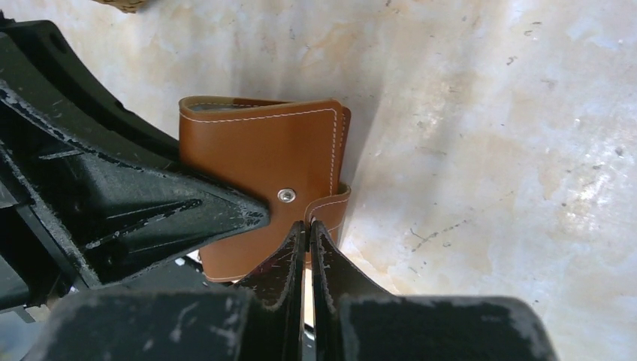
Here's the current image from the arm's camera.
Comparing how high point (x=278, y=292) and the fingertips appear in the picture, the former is lower.
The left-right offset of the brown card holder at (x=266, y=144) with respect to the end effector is 0.7 inches to the left.
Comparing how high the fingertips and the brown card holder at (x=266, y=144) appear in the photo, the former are lower.
